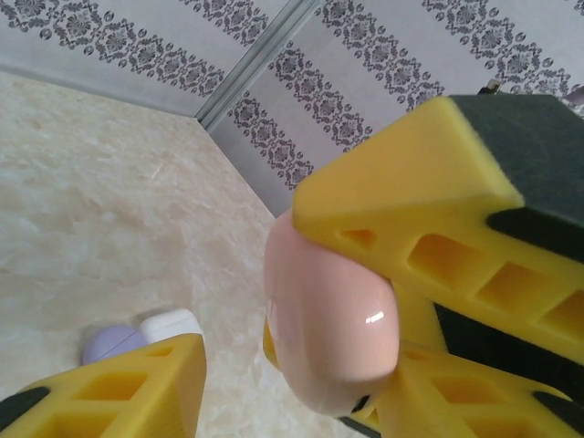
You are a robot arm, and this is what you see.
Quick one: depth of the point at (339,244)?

I'd say 6.7 centimetres.

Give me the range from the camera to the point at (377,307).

Depth: 6.6 centimetres.

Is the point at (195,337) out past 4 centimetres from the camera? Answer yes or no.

Yes.

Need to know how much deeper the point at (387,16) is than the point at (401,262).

57.7 centimetres.

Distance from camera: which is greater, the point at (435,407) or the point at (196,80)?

That would be the point at (196,80).

